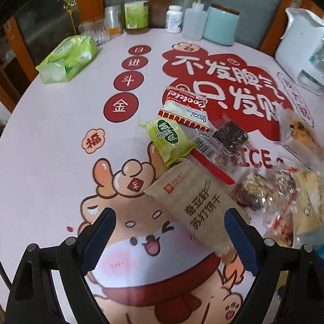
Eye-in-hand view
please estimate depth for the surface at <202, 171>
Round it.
I'd estimate 18 centimeters.
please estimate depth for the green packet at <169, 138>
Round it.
I'd estimate 18 centimeters.
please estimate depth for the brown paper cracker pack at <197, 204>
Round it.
I'd estimate 15 centimeters.
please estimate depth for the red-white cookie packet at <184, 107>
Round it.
I'd estimate 18 centimeters.
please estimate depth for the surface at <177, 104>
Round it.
I'd estimate 18 centimeters.
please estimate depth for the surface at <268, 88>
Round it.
I'd estimate 27 centimeters.
